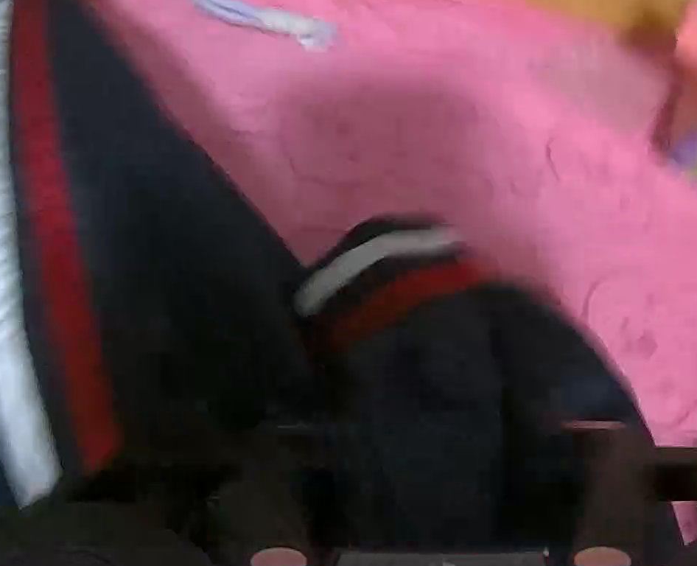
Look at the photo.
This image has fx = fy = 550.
What's the distance from my viewpoint to point (513,80)?
A) 198 millimetres
B) 135 millimetres
C) 290 millimetres
D) 424 millimetres
C) 290 millimetres
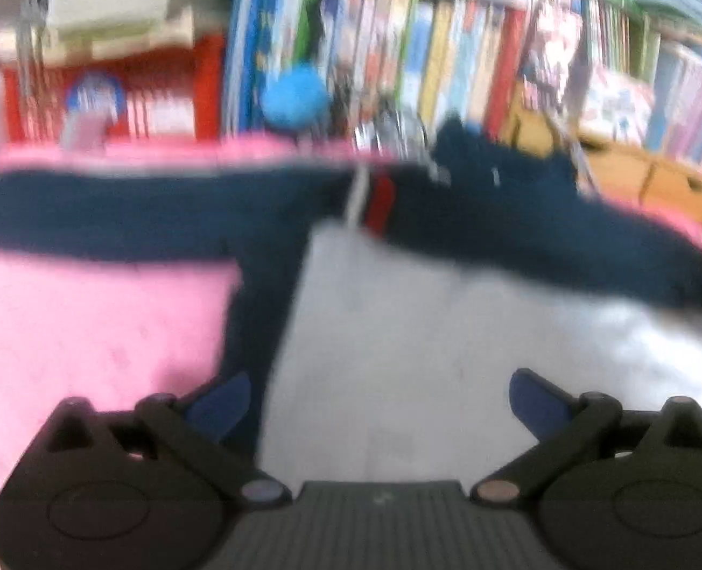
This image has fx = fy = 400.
What's the distance from my viewpoint to point (474,76)?
A) 454 millimetres
B) 292 millimetres
A) 454 millimetres
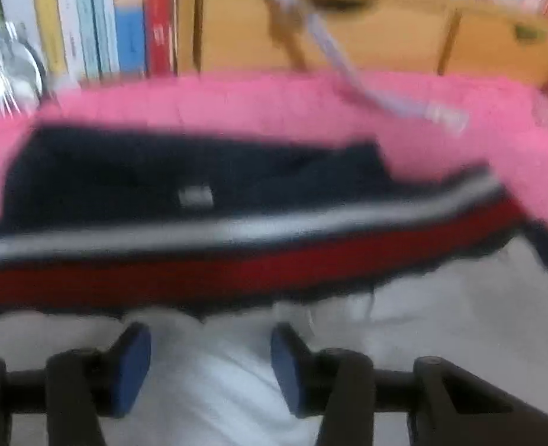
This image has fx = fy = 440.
What's the distance from my viewpoint to point (184,316)?
A) 276 millimetres
B) 156 millimetres
B) 156 millimetres
